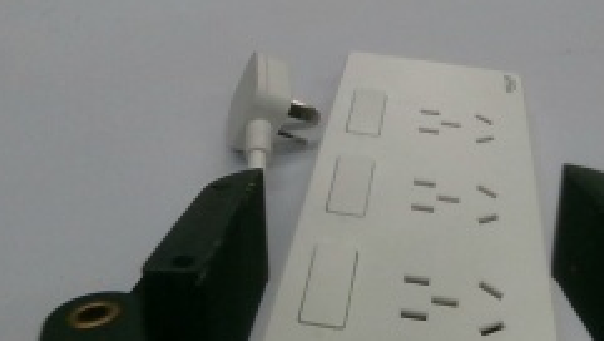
hey which is further back, the power strip at (414, 239) or the plug at (264, 94)
=> The plug
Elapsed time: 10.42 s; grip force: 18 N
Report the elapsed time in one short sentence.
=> The elapsed time is 10.42 s.
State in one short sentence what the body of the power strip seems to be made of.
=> The body of the power strip seems to be made of plastic.
What is the depth value of the surface at (427, 231)? Round it.
=> 18 centimetres
How far away does the surface at (322, 284) sit from the point where this was shot? Round it.
=> 17 centimetres
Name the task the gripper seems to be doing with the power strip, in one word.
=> Grasping
closest to cam between the surface at (284, 106) and the surface at (53, 339)?
=> The surface at (53, 339)
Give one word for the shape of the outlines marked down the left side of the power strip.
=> Rectangles
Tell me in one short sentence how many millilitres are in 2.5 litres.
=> There are 2500 millilitres in 2.5 litres.
